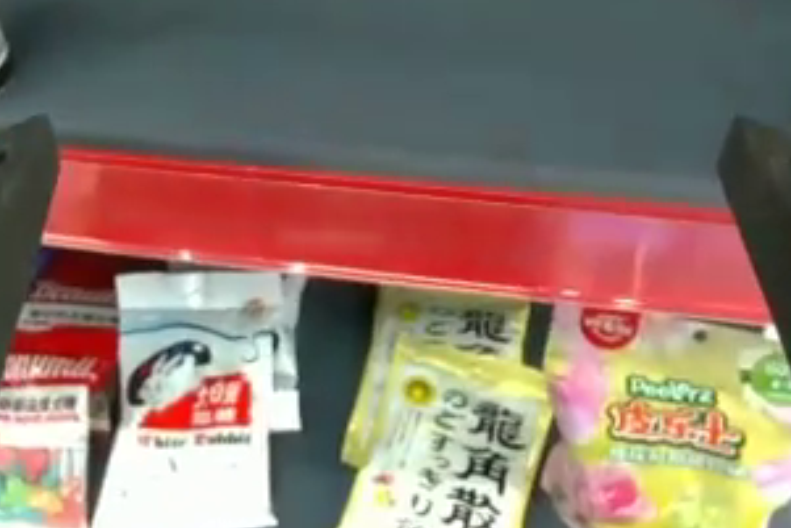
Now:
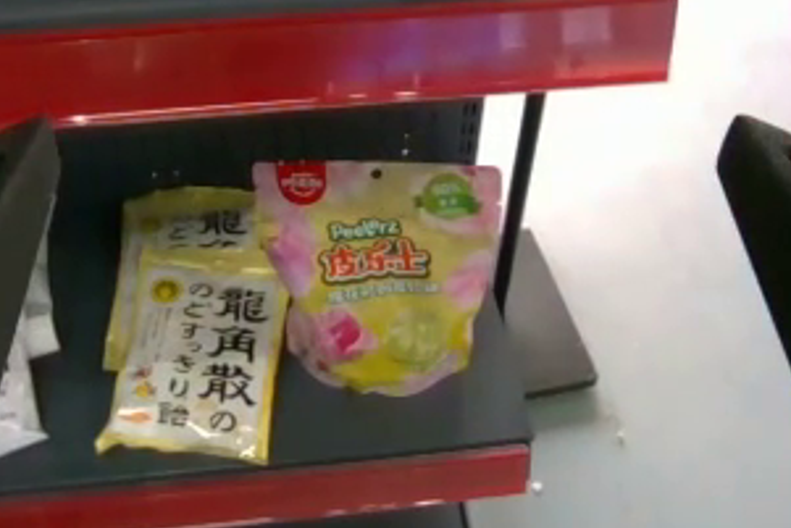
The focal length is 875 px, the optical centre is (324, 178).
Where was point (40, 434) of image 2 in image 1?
[270, 519]
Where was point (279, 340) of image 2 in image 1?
[533, 473]
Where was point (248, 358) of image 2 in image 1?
[498, 489]
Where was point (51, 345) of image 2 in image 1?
[292, 423]
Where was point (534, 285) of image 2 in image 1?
hidden
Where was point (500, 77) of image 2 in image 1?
out of view
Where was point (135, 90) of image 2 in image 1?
[515, 262]
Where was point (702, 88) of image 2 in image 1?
out of view
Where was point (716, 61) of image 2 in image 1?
out of view
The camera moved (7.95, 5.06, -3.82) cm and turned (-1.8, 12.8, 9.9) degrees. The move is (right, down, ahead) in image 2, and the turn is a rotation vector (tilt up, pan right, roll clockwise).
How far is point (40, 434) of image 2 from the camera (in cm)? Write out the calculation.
Match in image 1: (270, 519)
Lens distortion: small
Corrected for the turn = (270, 519) rotated by (1.8, -12.8, -9.9) degrees = (130, 519)
Shift in x = 130 - 40 = 90 px
Pixels from centre = 130 - 324 = -194 px
Depth = (focal length * move right - pixels from centre * move ahead) / shift = (875 * 7.95 - (-194) * (-3.82)) / 90 = (6956.25 - 741.08) / 90 = 6215.17 / 90 = 69.1 cm
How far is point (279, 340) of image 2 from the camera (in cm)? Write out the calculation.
Match in image 1: (533, 473)
Lens distortion: small
Corrected for the turn = (533, 473) rotated by (1.8, -12.8, -9.9) degrees = (376, 412)
Shift in x = 376 - 279 = 97 px
Pixels from centre = 376 - 324 = 52 px
Depth = (focal length * move right - pixels from centre * move ahead) / shift = (875 * 7.95 - 52 * (-3.82)) / 97 = (6956.25 - (-198.64)) / 97 = 7154.89 / 97 = 73.8 cm
